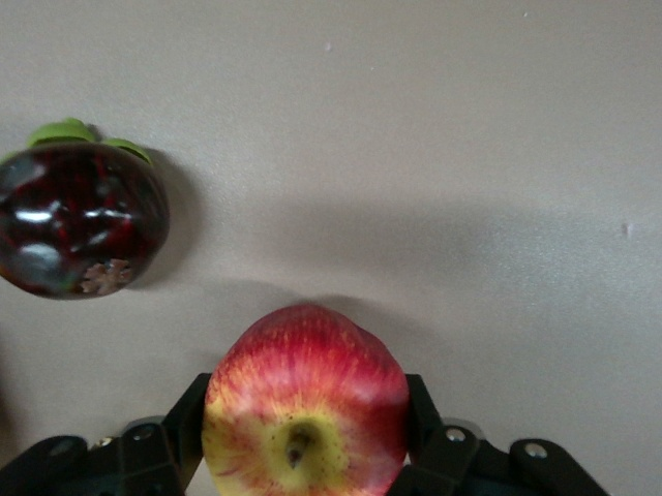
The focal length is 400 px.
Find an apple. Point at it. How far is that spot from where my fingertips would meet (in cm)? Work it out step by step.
Where the fingertips would meet: at (309, 403), depth ≈ 16.4 cm
Apple: at (306, 400), depth ≈ 12.4 cm
Ahead = object depth - fingertip depth = 12.4 - 16.4 = -4.0 cm
Right of the fingertips ≈ 0.2 cm
Down from the fingertips ≈ -1.6 cm
Distance = √(ahead² + right² + down²) = √((-4.0)² + 0.2² + (-1.6)²) = 4.3 cm
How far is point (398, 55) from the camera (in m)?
0.18
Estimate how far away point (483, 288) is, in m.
0.19
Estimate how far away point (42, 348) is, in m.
0.18
